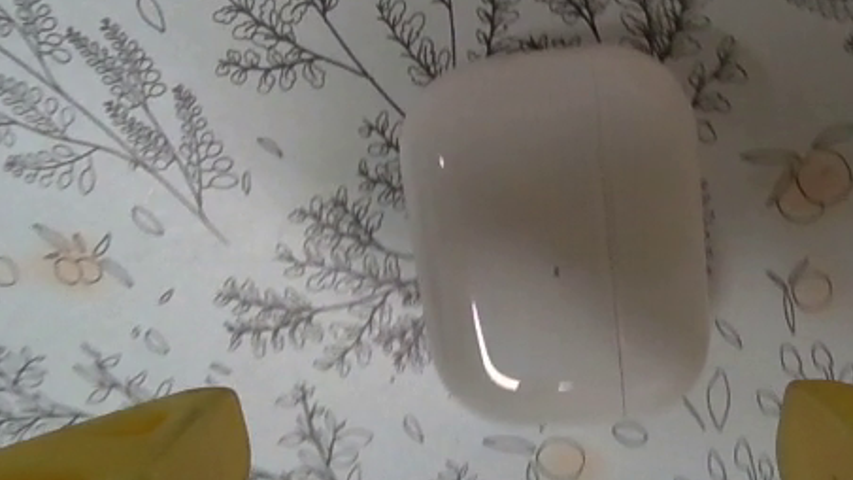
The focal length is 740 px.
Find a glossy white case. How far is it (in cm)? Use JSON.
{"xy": [550, 165], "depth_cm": 11.4}
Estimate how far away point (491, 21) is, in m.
0.119
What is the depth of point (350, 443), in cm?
13.8
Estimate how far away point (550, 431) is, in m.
0.135
